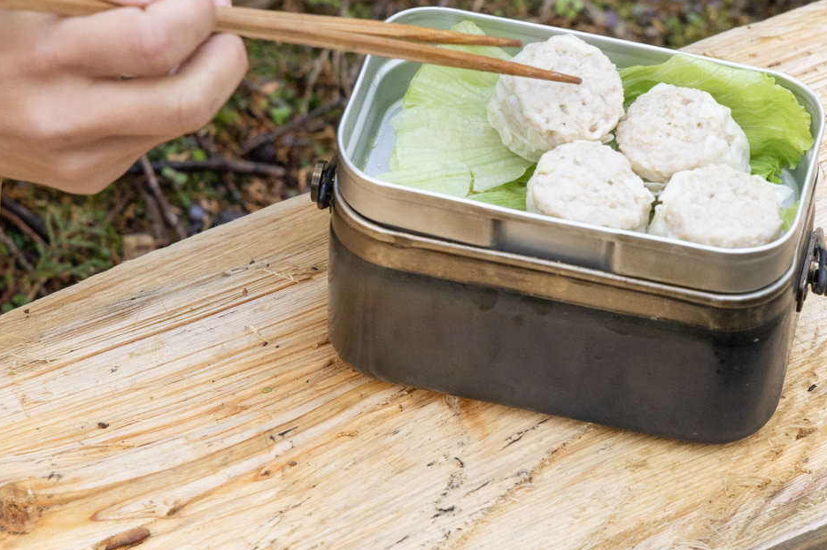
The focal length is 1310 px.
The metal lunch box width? Looks like 163 millimetres.
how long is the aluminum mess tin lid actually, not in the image I'd guess 149 millimetres.
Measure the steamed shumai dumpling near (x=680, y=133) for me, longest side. It's 44 millimetres long.
